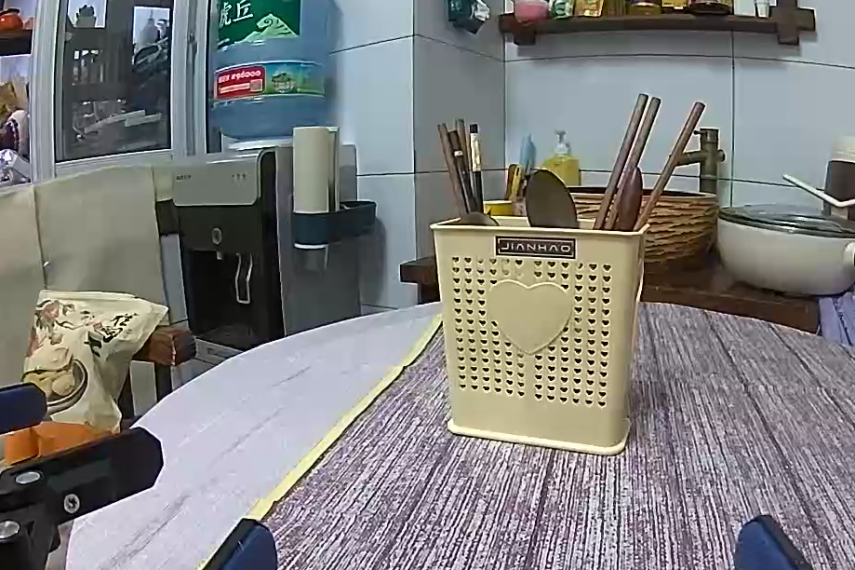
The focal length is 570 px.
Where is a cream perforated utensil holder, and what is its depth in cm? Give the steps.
Position in the image: (538, 306)
Edges: (444, 333), (634, 343)
Span in the image = √((634 - 444)² + (343 - 333)²) = 190 px
True span ≈ 13.1 cm
Depth = focal length × true span / span in the image = 570 × 13.1 / 190 = 39.3 cm
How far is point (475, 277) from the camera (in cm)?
38.0
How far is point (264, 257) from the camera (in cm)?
102.4
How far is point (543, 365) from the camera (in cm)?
38.8
